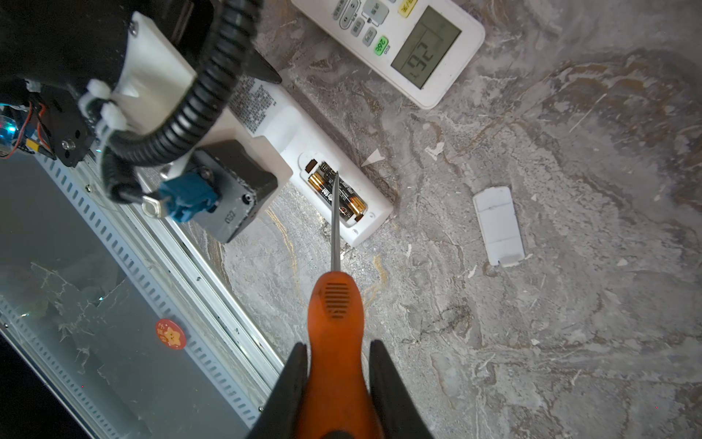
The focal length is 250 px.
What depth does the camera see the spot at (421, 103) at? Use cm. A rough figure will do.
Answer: 17cm
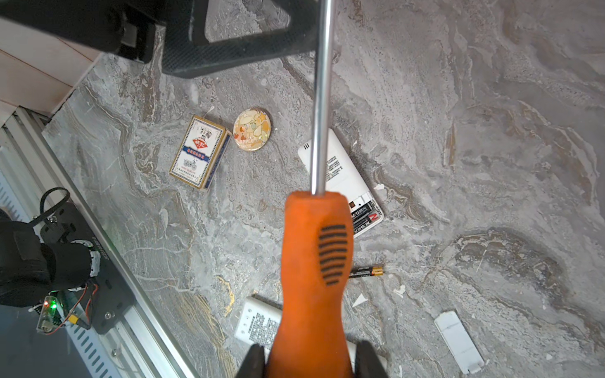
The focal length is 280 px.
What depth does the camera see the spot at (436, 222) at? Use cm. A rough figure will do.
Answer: 32cm
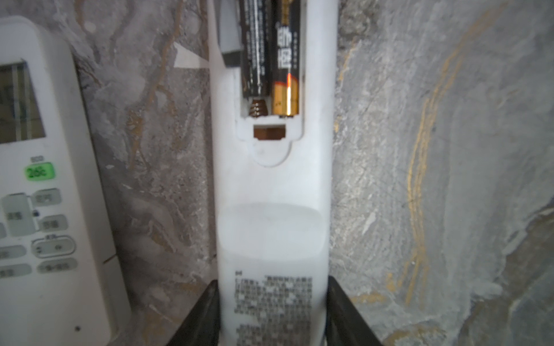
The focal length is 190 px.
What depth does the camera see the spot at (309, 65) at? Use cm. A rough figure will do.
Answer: 7cm
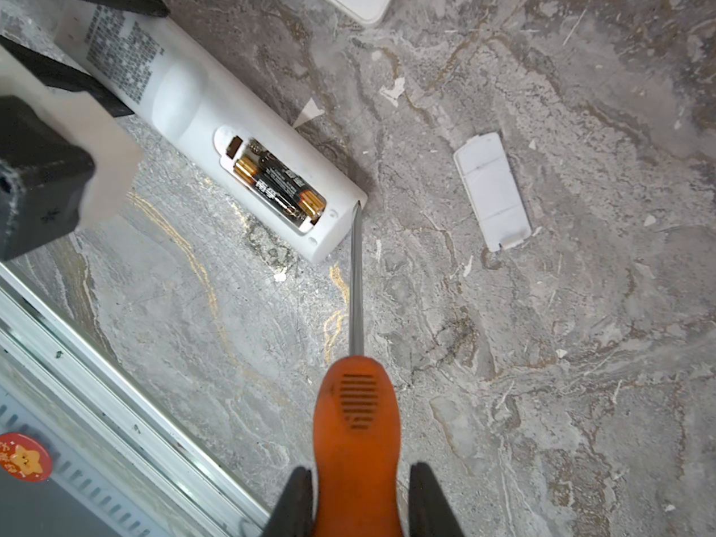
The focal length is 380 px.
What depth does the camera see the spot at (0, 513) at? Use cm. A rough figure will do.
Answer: 35cm
